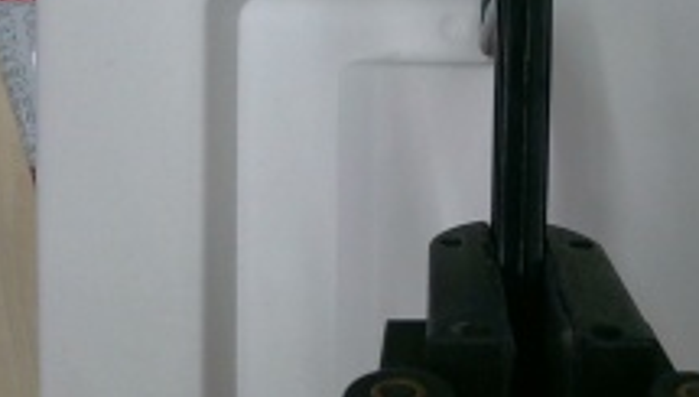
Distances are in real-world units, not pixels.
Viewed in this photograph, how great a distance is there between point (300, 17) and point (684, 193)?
102mm

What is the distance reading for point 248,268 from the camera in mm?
181

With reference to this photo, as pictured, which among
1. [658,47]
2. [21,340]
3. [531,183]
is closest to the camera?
[531,183]

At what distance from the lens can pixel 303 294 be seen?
7.00 inches

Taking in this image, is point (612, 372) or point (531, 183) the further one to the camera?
point (531, 183)

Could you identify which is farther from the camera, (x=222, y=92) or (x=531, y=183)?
(x=222, y=92)

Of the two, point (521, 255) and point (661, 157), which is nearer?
point (521, 255)

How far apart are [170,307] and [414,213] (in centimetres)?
6.4

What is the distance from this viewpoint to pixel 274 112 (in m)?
0.178

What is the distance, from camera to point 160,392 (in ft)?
0.589

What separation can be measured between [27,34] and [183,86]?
0.606 feet

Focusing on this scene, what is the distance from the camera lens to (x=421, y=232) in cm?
16.9

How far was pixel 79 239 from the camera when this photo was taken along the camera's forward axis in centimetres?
18.1

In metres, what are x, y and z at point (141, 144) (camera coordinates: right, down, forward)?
(-0.049, -0.013, 0.179)

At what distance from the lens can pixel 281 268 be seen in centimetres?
17.9

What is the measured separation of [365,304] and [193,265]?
4.3 cm

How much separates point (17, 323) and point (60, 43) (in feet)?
0.628

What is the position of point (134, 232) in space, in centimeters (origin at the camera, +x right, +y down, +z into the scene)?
(-5.2, 0.9, 18.0)

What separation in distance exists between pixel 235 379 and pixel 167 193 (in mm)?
49

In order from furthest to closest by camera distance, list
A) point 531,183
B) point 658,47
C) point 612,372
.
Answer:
point 658,47, point 531,183, point 612,372

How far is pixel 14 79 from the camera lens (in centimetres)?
33.0

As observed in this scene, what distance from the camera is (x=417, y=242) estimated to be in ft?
0.554

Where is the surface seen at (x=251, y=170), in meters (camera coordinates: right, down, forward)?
(-0.023, -0.007, 0.180)
